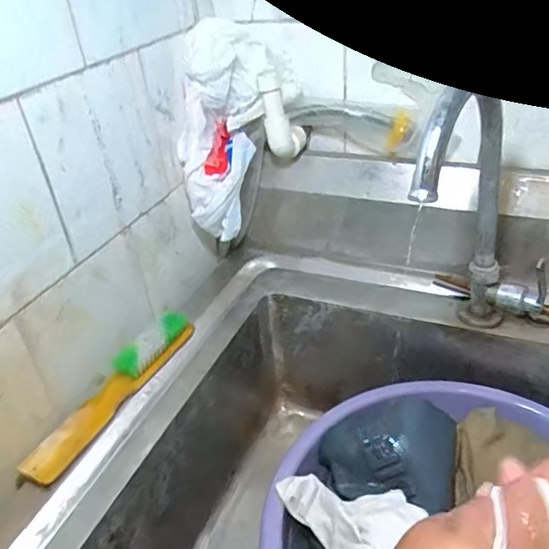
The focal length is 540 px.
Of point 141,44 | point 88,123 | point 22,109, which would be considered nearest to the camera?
point 22,109

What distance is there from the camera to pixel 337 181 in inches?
25.09

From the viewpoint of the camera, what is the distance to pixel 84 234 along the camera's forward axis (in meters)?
0.485

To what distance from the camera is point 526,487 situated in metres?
0.317

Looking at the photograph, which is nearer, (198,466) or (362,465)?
(362,465)

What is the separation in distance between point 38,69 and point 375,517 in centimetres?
44.6

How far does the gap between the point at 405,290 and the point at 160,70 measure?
362 mm

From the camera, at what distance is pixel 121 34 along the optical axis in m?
0.492

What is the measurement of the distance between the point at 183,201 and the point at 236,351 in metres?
0.182

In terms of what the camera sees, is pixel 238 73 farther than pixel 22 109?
Yes

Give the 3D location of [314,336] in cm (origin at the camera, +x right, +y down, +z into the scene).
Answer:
(5.0, 7.6, 65.8)

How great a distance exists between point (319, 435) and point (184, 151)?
33.6 centimetres

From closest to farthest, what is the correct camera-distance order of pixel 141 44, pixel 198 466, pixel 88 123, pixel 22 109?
1. pixel 22 109
2. pixel 88 123
3. pixel 141 44
4. pixel 198 466

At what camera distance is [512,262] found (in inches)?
22.93

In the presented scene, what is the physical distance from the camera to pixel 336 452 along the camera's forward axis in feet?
1.722

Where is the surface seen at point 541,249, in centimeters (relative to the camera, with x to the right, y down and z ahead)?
(28.0, -2.7, 56.3)

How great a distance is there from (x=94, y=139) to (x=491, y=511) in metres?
0.423

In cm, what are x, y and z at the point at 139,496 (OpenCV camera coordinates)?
(-11.8, 19.4, 46.8)

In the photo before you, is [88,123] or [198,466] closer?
[88,123]

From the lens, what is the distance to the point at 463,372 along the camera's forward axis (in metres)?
0.596

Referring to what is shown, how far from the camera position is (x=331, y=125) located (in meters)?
0.626

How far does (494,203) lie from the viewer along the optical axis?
49.5cm

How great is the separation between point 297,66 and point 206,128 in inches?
4.97
